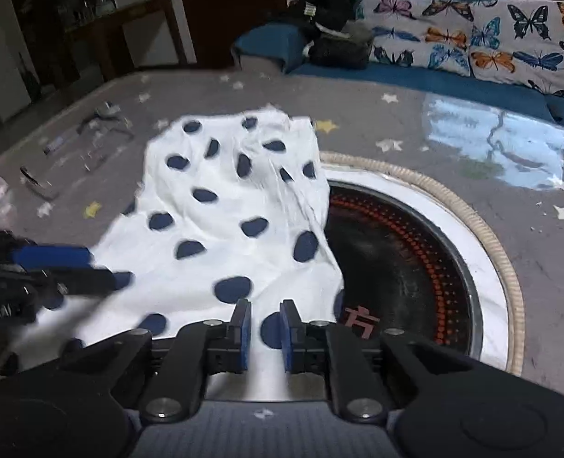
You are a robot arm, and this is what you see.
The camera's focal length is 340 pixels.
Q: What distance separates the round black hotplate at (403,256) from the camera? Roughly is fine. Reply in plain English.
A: 22 cm.
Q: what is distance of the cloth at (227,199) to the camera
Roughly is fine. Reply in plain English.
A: Roughly 25 cm from the viewpoint.
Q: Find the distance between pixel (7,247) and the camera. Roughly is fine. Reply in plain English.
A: 17 cm from the camera.
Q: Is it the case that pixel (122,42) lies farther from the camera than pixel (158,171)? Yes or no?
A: yes
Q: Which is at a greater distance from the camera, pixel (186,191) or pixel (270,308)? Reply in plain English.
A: Pixel (186,191) is more distant.
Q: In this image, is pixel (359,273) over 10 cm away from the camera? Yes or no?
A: yes
